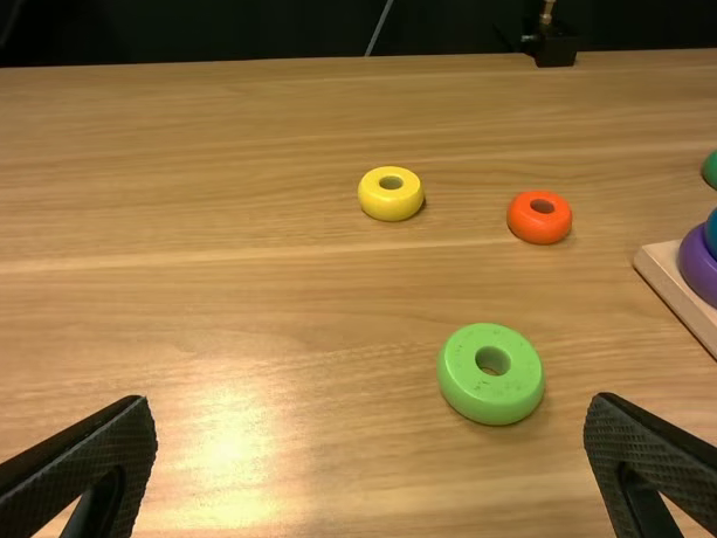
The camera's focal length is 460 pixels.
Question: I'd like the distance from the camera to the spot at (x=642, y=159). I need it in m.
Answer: That's 0.391 meters.

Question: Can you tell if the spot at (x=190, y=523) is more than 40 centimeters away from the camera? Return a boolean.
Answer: false

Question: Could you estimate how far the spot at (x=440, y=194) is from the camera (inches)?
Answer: Roughly 14.0 inches.

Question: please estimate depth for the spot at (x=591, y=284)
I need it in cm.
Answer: 28.7 centimeters, roughly.

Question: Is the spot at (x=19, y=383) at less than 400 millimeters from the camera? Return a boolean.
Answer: true

